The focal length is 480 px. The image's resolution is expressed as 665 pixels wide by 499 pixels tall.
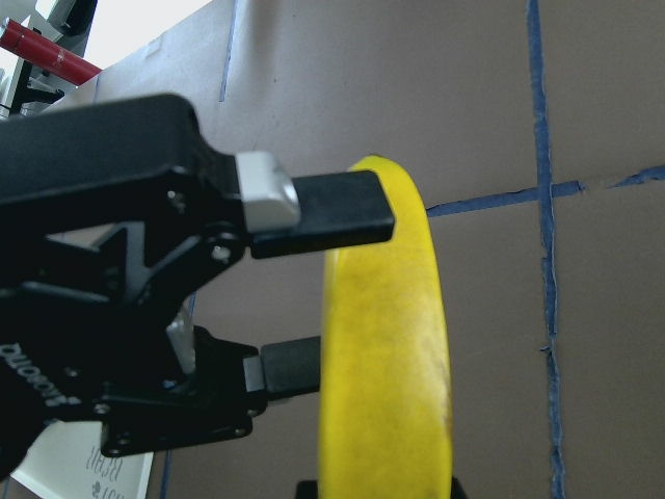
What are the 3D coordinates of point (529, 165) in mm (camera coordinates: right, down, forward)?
(145, -61, 357)

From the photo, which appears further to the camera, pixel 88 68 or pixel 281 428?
pixel 88 68

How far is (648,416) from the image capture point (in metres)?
0.28

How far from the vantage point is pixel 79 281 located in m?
0.12

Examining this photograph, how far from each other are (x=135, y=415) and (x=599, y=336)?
27.1cm

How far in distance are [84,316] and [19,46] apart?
117.7 centimetres

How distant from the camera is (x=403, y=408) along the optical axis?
4.56 inches

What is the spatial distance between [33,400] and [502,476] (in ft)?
0.92

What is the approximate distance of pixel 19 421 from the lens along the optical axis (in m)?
0.15

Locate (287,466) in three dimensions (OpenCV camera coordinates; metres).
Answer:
(-0.041, 0.192, 0.422)

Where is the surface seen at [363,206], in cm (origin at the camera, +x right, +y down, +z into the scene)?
(0.8, -1.1, 12.3)

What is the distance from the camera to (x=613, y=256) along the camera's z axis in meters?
0.31

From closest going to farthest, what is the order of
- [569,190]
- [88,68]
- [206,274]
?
[206,274] → [569,190] → [88,68]

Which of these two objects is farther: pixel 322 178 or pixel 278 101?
pixel 278 101

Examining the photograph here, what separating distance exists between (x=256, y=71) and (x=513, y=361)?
0.47 metres

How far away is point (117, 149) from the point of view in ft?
0.33

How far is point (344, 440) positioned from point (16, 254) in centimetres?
8.8

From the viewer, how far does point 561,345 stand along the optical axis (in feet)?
1.03

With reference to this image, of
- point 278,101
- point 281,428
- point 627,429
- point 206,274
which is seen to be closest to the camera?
point 206,274

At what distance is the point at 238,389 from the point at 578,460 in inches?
8.94

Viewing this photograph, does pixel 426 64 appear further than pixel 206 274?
Yes

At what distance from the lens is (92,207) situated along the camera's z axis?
9.8cm

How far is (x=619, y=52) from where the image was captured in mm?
338
